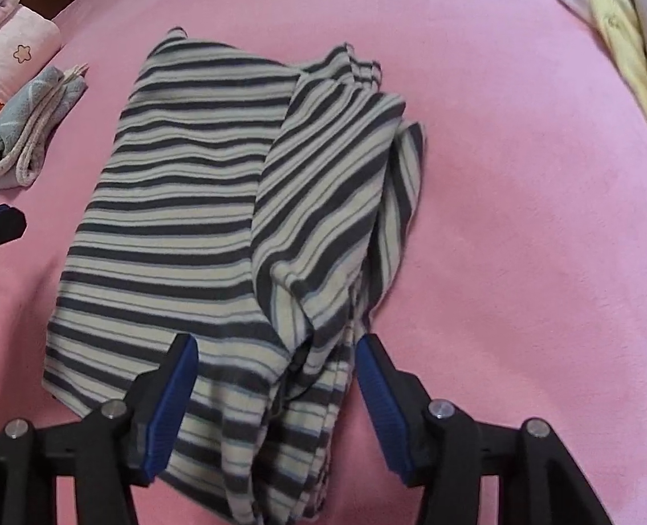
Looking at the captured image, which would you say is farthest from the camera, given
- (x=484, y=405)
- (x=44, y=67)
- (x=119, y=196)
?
(x=44, y=67)

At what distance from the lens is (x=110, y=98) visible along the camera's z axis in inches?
14.37

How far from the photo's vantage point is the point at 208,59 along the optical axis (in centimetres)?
22.8

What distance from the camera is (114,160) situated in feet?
0.757

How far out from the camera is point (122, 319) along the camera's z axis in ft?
0.597

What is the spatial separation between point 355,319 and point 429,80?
186 mm

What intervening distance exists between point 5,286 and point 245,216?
0.338 m

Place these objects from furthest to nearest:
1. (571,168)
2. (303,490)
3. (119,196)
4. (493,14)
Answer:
(493,14)
(119,196)
(571,168)
(303,490)

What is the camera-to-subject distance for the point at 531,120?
191 millimetres

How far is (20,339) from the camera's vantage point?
0.777ft

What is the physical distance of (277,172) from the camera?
0.616 feet

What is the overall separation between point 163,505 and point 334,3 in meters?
0.468

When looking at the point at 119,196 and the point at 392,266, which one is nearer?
the point at 392,266

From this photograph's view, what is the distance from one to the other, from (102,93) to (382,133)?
44.2 centimetres

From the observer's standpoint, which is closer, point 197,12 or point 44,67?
point 197,12

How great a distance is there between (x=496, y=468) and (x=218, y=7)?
1.868 feet

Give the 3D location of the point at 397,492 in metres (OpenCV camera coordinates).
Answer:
(0.038, 0.106, 0.135)

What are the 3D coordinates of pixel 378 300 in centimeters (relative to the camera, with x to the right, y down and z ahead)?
(2.7, 1.8, 16.9)

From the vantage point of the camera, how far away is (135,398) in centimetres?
7.8

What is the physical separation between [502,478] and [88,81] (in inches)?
26.76

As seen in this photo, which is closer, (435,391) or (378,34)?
(435,391)

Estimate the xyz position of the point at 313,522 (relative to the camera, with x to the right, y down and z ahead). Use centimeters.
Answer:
(0.0, 12.7, 13.6)

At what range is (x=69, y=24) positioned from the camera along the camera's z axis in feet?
2.870
